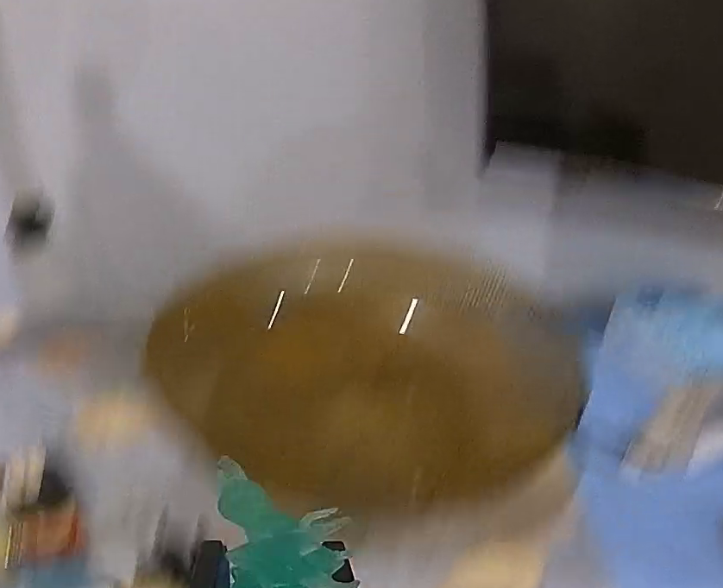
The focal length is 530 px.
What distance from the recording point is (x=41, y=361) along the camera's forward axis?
14.47 inches

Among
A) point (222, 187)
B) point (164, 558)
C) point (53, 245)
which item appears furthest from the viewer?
point (222, 187)

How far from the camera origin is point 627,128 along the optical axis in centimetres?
31.7

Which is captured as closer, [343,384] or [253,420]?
[253,420]

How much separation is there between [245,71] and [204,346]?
0.223 metres

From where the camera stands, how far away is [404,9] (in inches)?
14.87

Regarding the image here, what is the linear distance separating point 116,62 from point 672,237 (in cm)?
52.3

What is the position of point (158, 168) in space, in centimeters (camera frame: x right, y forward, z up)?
(-16.7, 42.4, 11.4)

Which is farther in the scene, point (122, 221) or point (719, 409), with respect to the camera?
point (122, 221)

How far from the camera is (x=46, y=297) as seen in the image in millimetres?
377

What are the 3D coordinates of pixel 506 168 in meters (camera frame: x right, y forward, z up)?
(0.126, 0.442, 0.111)

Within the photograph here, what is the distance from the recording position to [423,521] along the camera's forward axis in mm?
273

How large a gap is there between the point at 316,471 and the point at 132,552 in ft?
0.384

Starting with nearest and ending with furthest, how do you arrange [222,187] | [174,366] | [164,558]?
[164,558] < [174,366] < [222,187]

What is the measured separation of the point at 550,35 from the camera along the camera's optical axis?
293 millimetres

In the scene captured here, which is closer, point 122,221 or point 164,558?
point 164,558

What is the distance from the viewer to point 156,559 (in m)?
0.231

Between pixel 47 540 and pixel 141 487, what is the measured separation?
2.78 inches

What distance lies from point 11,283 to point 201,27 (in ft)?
1.032

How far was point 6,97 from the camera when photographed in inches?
14.77

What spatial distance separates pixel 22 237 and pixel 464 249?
0.373 m

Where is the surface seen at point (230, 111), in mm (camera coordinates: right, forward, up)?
(-99, 408, 153)

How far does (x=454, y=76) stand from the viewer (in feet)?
1.328
